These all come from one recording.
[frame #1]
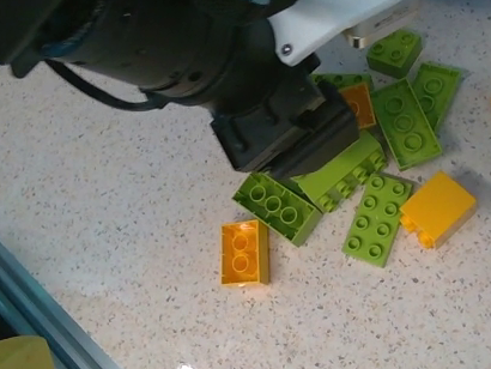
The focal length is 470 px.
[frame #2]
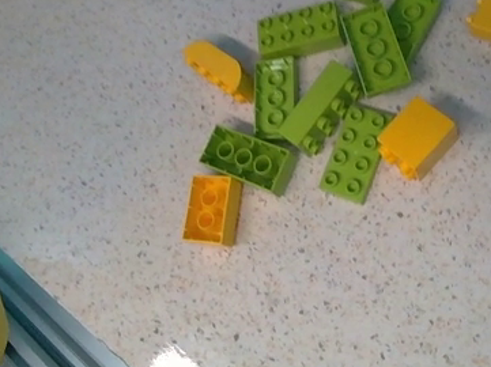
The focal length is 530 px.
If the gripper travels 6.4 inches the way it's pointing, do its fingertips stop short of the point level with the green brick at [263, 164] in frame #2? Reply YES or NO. YES
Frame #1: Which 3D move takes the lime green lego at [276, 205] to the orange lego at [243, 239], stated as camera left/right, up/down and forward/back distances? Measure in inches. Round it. left by 1, then down by 1, then back by 0
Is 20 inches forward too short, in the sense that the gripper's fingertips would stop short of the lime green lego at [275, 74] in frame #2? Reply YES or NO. NO
